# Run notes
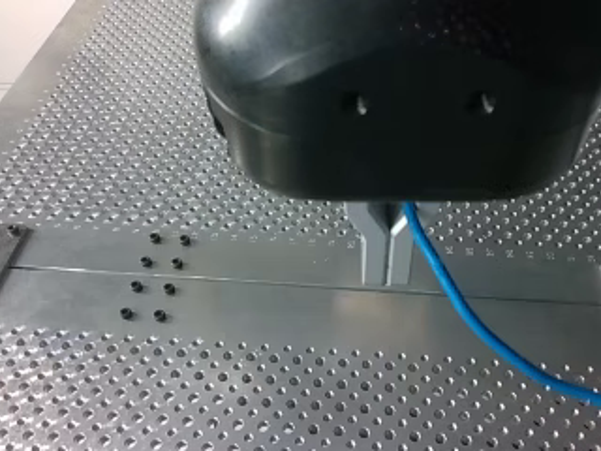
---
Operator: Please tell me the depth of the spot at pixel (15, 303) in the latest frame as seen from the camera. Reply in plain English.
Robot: Along the camera's viewing axis, the spot at pixel (15, 303) in the latest frame is 54.2 centimeters out.
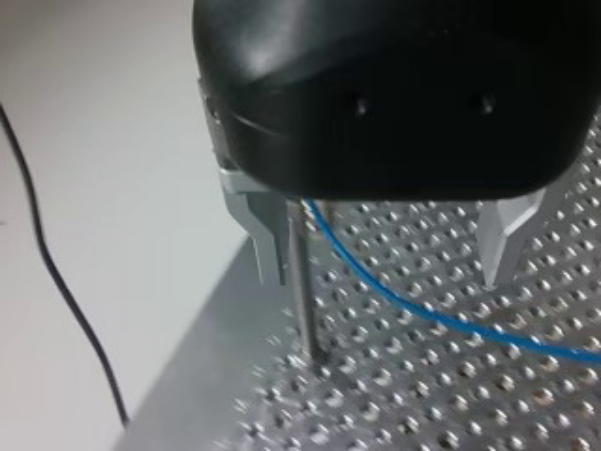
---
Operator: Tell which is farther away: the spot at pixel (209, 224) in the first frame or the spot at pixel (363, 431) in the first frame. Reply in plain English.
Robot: Out of the spot at pixel (209, 224) in the first frame and the spot at pixel (363, 431) in the first frame, the one further from the camera is the spot at pixel (209, 224) in the first frame.
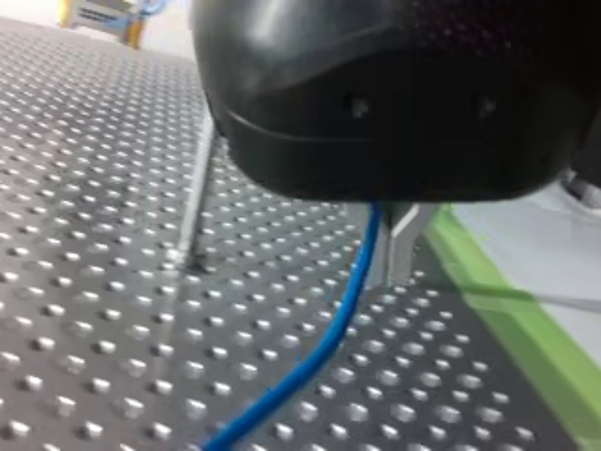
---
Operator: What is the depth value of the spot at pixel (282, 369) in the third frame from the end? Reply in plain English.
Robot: From the lens, the spot at pixel (282, 369) in the third frame from the end is about 48.6 centimeters away.
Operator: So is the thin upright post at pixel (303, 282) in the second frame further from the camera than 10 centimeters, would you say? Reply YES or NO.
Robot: YES
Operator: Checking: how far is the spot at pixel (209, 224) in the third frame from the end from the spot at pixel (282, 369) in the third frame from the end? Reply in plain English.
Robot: The spot at pixel (209, 224) in the third frame from the end and the spot at pixel (282, 369) in the third frame from the end sit about 18.5 centimeters from each other.
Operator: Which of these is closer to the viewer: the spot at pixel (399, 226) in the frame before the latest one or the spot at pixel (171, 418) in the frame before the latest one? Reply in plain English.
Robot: Of the spot at pixel (399, 226) in the frame before the latest one and the spot at pixel (171, 418) in the frame before the latest one, the camera is closer to the spot at pixel (171, 418) in the frame before the latest one.
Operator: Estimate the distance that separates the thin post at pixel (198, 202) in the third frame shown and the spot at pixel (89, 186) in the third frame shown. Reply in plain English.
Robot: The direct distance between the thin post at pixel (198, 202) in the third frame shown and the spot at pixel (89, 186) in the third frame shown works out to 9.0 centimeters.
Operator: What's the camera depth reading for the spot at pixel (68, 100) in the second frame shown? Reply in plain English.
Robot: The distance from the camera to the spot at pixel (68, 100) in the second frame shown is 157.7 centimeters.
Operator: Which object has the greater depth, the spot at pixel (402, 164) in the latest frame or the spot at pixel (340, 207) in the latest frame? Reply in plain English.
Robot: When the spot at pixel (402, 164) in the latest frame and the spot at pixel (340, 207) in the latest frame are compared by camera distance, the farther is the spot at pixel (340, 207) in the latest frame.
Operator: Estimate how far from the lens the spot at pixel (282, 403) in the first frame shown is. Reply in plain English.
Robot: The camera sees the spot at pixel (282, 403) in the first frame shown at a depth of 46.4 centimeters.
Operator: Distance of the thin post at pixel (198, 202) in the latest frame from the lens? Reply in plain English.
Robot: The z-distance from the camera to the thin post at pixel (198, 202) in the latest frame is 26.4 centimeters.
